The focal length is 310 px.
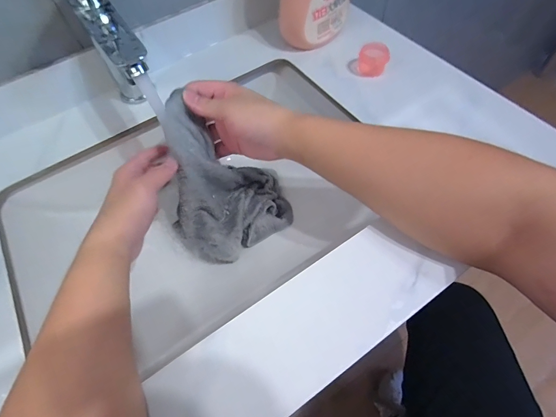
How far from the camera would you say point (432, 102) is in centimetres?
42.1

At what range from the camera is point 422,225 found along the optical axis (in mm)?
285

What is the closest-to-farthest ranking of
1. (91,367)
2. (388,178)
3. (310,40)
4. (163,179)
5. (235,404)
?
(91,367), (235,404), (388,178), (163,179), (310,40)

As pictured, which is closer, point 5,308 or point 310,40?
point 5,308

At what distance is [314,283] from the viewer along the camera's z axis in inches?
12.41

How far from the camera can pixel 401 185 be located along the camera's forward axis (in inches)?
11.24

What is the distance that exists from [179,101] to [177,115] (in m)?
0.02

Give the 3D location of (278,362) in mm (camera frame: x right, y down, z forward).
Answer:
(1, 138, 279)

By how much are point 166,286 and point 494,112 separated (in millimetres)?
502

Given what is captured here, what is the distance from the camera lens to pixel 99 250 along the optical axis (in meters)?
0.29

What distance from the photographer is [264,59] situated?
48.8cm

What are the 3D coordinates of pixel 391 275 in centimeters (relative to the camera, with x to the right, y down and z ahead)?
(11.1, 6.5, 30.4)

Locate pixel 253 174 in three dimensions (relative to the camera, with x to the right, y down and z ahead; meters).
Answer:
(-0.038, -0.052, 0.473)

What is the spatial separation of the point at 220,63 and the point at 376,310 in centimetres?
43.5

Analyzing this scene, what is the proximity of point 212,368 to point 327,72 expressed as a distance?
1.353ft

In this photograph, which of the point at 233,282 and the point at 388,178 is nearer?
the point at 388,178

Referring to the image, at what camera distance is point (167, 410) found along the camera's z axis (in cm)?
25.6

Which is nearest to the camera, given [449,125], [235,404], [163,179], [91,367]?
[91,367]

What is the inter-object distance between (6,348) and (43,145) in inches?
10.24

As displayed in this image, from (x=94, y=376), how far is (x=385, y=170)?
289 millimetres

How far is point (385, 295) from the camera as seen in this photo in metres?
0.30

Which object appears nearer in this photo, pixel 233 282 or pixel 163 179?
pixel 163 179

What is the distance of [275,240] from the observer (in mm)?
447
